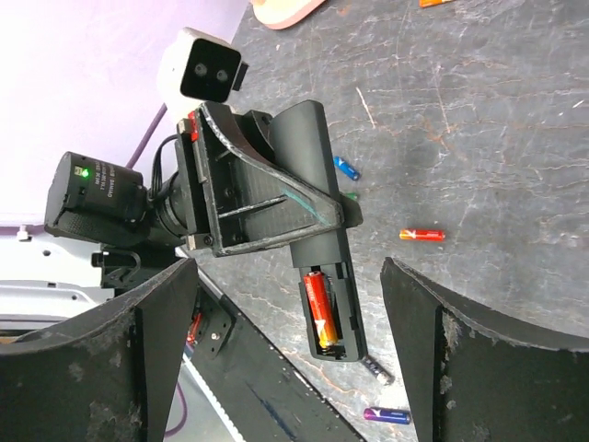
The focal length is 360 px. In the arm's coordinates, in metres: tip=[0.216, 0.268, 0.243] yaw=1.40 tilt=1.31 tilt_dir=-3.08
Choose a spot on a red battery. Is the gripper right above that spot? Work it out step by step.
Red battery: pixel (408, 234)
Spot straight below the gripper: (460, 306)
Offset right in the image ≈ -0.036 m
Offset up in the image ≈ 0.073 m
Image right, in the arm's axes = (cos(yaw), sin(yaw)) = (cos(1.40), sin(1.40)) = (0.170, 0.985)
Image up, in the arm's axes = (-sin(yaw), cos(yaw)) = (-0.985, 0.170)
Move = offset right × image right + offset up × image up = -0.036 × (0.170, 0.985) + 0.073 × (-0.985, 0.170) = (-0.078, -0.023) m
Goal = tip + move = (0.216, 0.268) + (-0.078, -0.023) = (0.138, 0.245) m
Distance to move = √((-0.078)² + (-0.023)²) = 0.081 m
Lined up (within 0.02 m)? 0.081 ≥ 0.02, so no
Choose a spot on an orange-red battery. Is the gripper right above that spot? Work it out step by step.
Orange-red battery: pixel (314, 280)
Spot straight below the gripper: (460, 306)
Offset right in the image ≈ -0.025 m
Offset up in the image ≈ 0.004 m
Image right, in the arm's axes = (cos(yaw), sin(yaw)) = (cos(1.40), sin(1.40)) = (0.170, 0.985)
Image up, in the arm's axes = (-sin(yaw), cos(yaw)) = (-0.985, 0.170)
Move = offset right × image right + offset up × image up = -0.025 × (0.170, 0.985) + 0.004 × (-0.985, 0.170) = (-0.008, -0.024) m
Goal = tip + move = (0.216, 0.268) + (-0.008, -0.024) = (0.208, 0.244) m
Distance to move = √((-0.008)² + (-0.024)²) = 0.025 m
Lined up (within 0.02 m)? 0.025 ≥ 0.02, so no
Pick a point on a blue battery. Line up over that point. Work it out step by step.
Blue battery: pixel (342, 165)
Spot straight below the gripper: (460, 306)
Offset right in the image ≈ -0.103 m
Offset up in the image ≈ 0.172 m
Image right, in the arm's axes = (cos(yaw), sin(yaw)) = (cos(1.40), sin(1.40)) = (0.170, 0.985)
Image up, in the arm's axes = (-sin(yaw), cos(yaw)) = (-0.985, 0.170)
Move = offset right × image right + offset up × image up = -0.103 × (0.170, 0.985) + 0.172 × (-0.985, 0.170) = (-0.187, -0.072) m
Goal = tip + move = (0.216, 0.268) + (-0.187, -0.072) = (0.029, 0.196) m
Distance to move = √((-0.187)² + (-0.072)²) = 0.200 m
Lined up before the move (within 0.02 m)? 0.200 ≥ 0.02, so no
